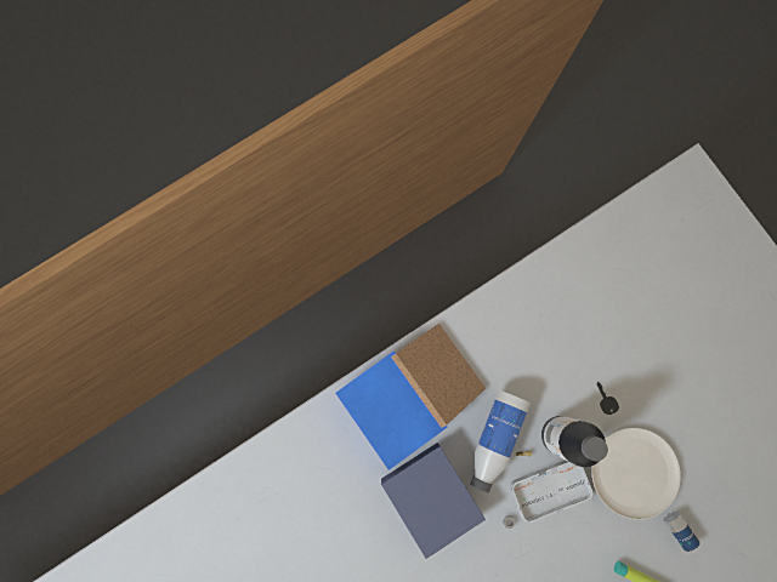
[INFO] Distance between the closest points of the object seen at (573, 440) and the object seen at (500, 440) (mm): 37
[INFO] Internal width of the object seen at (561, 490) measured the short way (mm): 56
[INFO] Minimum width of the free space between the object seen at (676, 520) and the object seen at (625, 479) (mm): 10
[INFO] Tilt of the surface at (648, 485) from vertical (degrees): 90
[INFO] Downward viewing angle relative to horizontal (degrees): 82
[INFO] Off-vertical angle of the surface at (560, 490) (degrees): 90
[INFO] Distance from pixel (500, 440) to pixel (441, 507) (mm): 128
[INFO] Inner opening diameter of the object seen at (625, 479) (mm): 131
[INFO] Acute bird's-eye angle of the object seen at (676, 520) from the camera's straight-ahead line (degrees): 35
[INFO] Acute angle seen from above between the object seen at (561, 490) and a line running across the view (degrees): 20
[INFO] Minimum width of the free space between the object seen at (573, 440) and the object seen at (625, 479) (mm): 24
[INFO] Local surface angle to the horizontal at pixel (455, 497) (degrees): 0
